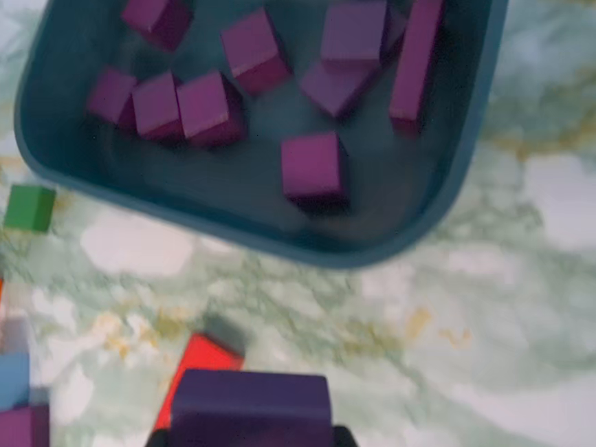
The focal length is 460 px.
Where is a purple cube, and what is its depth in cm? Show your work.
Location: (250, 41)
Opposite edges: (229, 63), (279, 42)
Size in the image = sqrt((279 - 229)**2 + (63 - 42)**2) = 54 px
True size ~ 2.9 cm
Depth = focal length * true size / size in the image = 460 * 2.9 / 54 = 24.7 cm
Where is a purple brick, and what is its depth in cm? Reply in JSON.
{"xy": [250, 422], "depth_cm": 8.3}
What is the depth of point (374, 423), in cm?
22.0
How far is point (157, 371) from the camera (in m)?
0.267
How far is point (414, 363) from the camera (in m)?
0.220
